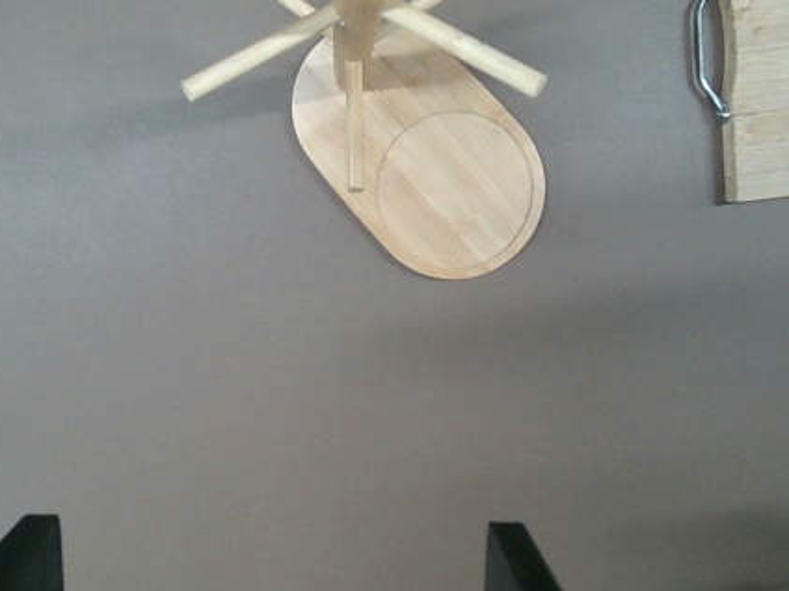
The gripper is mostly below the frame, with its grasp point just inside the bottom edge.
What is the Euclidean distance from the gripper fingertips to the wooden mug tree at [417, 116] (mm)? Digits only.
437
